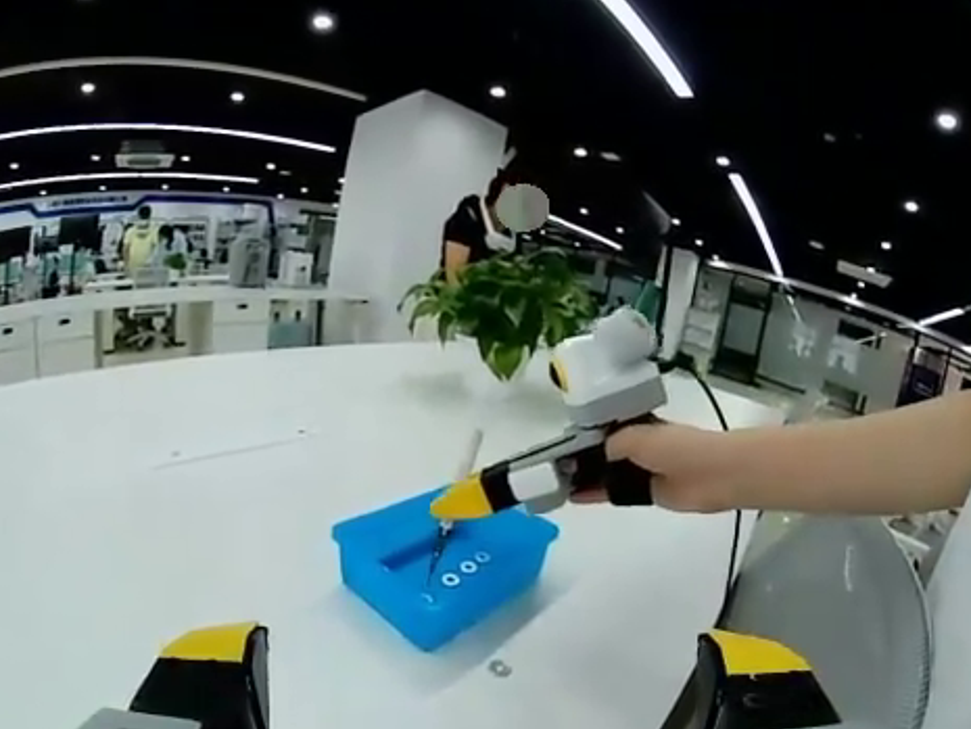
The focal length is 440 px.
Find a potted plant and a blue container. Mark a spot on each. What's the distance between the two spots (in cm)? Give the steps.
Potted plant: pixel (516, 306), depth ≈ 80.5 cm
Blue container: pixel (475, 590), depth ≈ 30.6 cm
Gap in the image plane ≈ 34.4 cm
Depth gap = 80.5 − 30.6 = 49.9 cm
Distance = √(gap in the image plane² + depth gap²) = √(34.4² + 49.9²) = 60.6 cm
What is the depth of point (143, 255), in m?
3.612
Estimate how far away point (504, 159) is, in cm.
360.5
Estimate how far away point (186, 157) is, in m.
3.912
